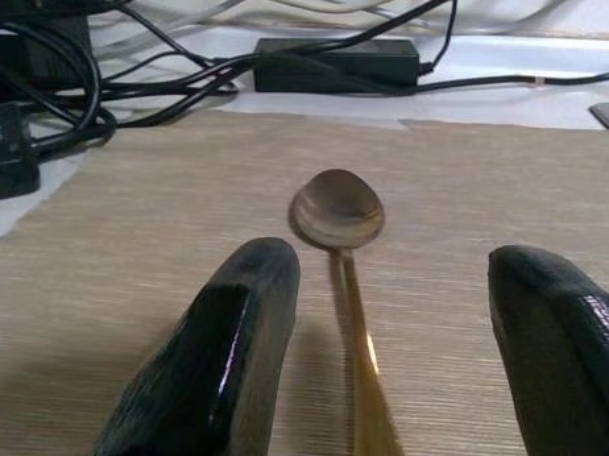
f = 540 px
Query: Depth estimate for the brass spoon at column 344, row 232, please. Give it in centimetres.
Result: Depth: 24.1 centimetres.
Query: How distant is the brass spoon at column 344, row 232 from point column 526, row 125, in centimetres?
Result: Roughly 19.6 centimetres in a straight line.
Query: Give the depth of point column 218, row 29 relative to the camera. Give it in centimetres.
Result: 46.1 centimetres or so.
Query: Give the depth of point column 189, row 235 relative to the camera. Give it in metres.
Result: About 0.249 metres from the camera.
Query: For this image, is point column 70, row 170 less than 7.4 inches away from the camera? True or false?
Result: false
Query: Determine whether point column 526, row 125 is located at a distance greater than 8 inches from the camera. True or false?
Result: true
